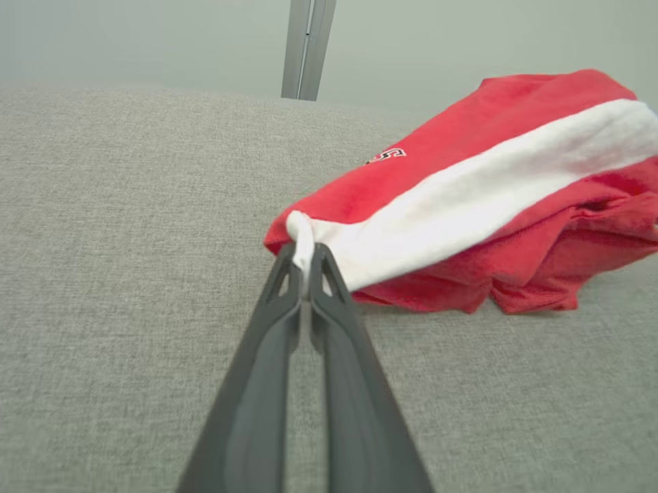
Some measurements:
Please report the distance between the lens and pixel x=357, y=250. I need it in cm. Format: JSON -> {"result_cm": 13.4}
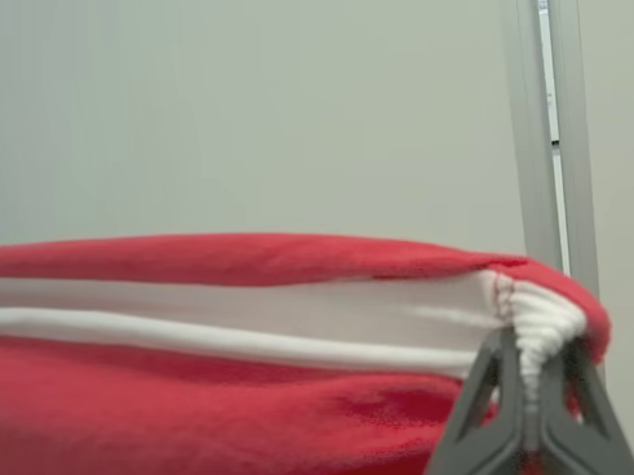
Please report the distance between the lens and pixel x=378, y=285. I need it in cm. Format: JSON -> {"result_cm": 12.0}
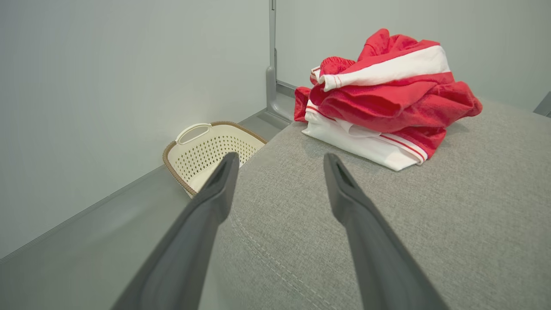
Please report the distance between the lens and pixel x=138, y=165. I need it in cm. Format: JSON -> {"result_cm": 54.7}
